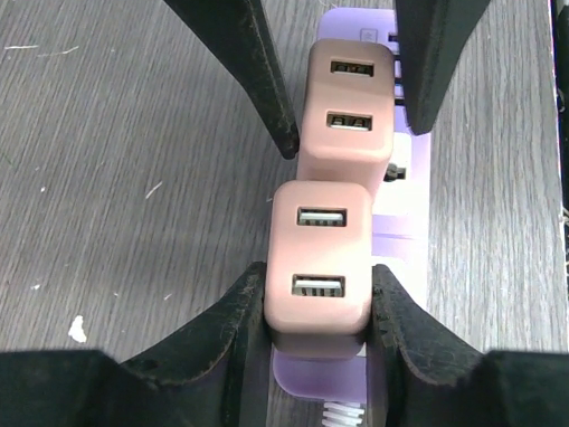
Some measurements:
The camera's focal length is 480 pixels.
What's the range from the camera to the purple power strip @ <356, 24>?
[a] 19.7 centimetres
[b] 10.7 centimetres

[a]

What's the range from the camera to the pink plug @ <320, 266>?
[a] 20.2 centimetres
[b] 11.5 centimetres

[b]

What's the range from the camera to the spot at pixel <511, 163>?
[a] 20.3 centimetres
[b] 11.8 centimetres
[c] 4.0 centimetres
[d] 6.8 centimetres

[a]

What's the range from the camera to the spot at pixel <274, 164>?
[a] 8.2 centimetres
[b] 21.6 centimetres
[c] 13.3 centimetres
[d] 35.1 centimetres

[b]

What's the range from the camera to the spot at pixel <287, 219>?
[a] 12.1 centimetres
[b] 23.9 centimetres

[a]

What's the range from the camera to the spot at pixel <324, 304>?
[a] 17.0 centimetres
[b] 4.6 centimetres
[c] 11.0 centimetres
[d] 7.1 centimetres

[c]

